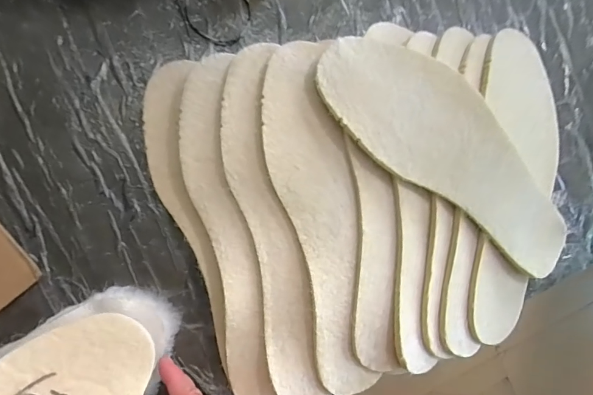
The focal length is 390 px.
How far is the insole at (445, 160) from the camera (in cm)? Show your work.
Endpoints: (323, 52), (566, 233)
Real size ≈ 24.5 cm
Size in the image = sqrt((566 - 323)^2 + (233 - 52)^2) = 303 px
Distance = focal length * real size / size in the image = 390 * 24.5 / 303 = 31.5 cm
